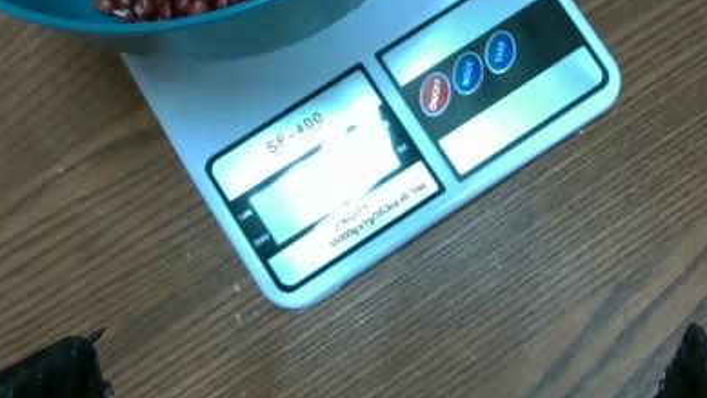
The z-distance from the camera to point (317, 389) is 8.6 inches.
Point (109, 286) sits 9.2 inches from the camera.
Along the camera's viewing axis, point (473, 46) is 8.3 inches out.
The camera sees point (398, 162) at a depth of 8.3 inches.
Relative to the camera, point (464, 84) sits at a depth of 8.3 inches.
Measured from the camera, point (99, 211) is 9.4 inches away.
